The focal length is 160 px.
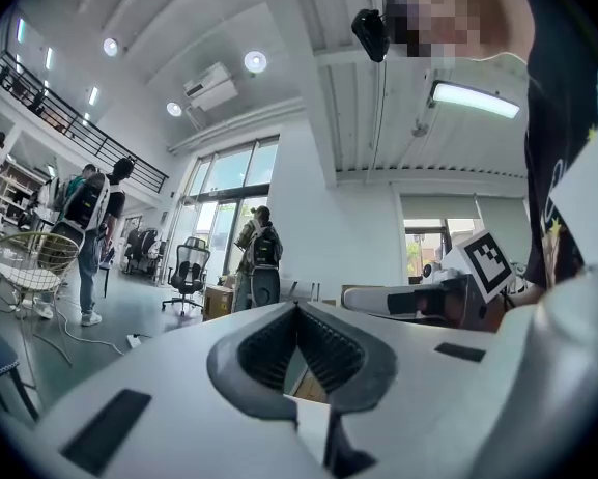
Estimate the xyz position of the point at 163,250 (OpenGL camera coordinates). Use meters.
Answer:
(-3.344, -0.340, -3.142)

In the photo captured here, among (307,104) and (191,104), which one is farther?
(191,104)

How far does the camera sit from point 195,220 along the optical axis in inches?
146.39

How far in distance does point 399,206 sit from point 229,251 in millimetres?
3265

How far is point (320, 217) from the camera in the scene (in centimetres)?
251.2

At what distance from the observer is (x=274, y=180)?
116.32 inches

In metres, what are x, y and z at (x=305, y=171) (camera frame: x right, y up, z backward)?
(0.124, 1.287, -2.797)

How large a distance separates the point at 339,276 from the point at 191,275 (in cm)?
214.6

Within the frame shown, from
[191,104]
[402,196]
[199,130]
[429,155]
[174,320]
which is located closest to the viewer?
[174,320]

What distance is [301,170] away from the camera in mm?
2829

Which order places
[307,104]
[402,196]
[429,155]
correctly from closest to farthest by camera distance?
[307,104] < [429,155] < [402,196]

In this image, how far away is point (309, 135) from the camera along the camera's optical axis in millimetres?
3002

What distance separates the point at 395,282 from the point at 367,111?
2.218 meters

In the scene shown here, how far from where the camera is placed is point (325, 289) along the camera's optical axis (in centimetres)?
224.1

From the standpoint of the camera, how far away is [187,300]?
2.056m

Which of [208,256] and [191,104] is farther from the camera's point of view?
[191,104]

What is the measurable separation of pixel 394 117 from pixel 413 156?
82.3cm

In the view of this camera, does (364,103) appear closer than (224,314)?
Yes

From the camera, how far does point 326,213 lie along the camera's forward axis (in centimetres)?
250.1

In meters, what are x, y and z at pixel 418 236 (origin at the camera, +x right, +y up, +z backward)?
(1.963, 0.008, -2.247)

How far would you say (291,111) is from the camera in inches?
124.55

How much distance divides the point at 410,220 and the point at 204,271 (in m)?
3.556

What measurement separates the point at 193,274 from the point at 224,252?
121.0 centimetres
